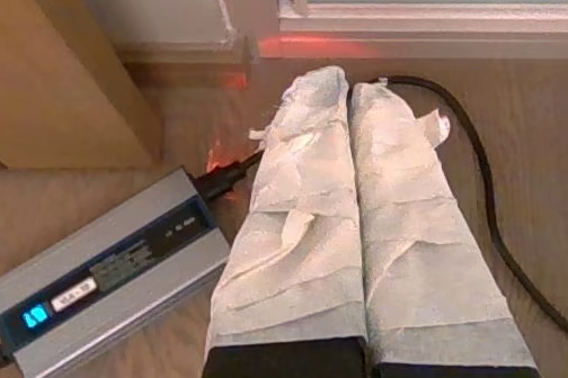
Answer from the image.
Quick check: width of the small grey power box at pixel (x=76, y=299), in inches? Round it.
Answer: ~4 in
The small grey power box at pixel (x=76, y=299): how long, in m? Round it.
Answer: ~0.22 m
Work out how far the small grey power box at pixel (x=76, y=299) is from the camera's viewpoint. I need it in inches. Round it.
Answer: ~26 in
